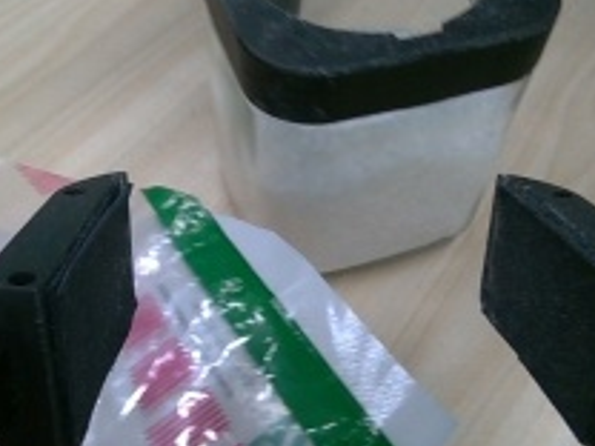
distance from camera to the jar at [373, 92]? Around 129 mm.
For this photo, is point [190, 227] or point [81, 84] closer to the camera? point [190, 227]
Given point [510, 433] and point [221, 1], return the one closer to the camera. Closer: point [221, 1]
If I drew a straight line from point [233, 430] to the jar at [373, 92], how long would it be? My estimate is 73 mm.
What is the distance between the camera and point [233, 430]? Approximately 118 mm.
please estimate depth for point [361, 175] Maybe 152 mm.
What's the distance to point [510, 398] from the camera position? The camera is 168 mm from point [510, 398].
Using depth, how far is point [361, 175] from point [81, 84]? 142 mm
